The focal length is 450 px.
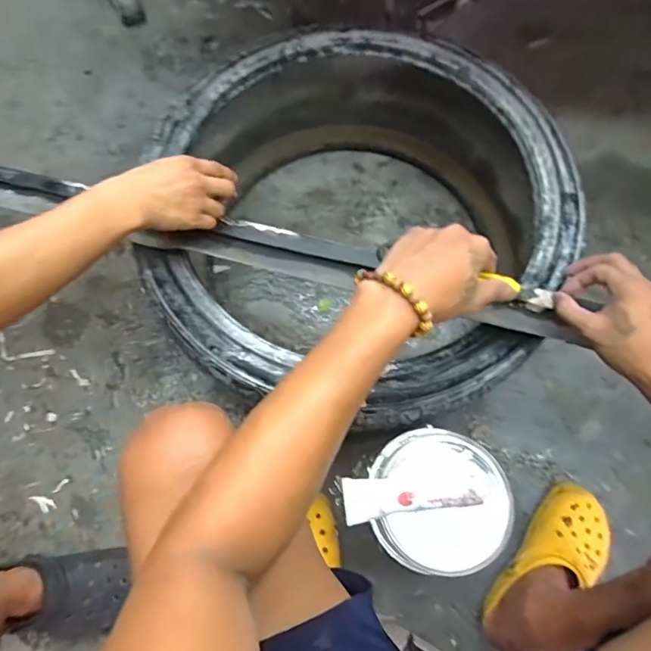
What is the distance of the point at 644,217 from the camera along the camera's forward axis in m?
0.891

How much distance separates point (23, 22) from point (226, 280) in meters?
0.834

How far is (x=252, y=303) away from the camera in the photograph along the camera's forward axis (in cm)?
82.8

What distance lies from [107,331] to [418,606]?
27.09 inches

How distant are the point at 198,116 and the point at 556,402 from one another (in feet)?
2.426

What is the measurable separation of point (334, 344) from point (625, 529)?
0.674m

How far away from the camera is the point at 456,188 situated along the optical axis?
34.91 inches

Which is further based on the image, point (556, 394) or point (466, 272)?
point (556, 394)

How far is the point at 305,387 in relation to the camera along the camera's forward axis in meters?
0.328

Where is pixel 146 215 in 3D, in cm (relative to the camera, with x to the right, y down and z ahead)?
(-18.7, -11.5, 47.2)

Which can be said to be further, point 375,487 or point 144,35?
point 144,35

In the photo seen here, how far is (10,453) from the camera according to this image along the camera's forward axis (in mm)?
747

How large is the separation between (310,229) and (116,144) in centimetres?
45.5

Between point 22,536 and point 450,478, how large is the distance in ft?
2.173

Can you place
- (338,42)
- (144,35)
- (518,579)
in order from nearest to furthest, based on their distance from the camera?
(518,579) → (338,42) → (144,35)

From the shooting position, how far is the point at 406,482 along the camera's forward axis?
1.736 feet

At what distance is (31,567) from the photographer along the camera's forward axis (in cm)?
62.6

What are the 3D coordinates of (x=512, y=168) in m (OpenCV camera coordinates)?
(0.324, -0.271, 0.782)

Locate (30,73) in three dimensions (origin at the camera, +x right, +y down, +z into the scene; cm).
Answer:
(-66.0, -56.6, 101.4)

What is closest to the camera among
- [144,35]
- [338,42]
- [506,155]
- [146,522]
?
[146,522]

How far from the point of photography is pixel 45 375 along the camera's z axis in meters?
0.785

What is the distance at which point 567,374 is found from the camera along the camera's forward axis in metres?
0.774

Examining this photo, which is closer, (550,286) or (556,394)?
(550,286)
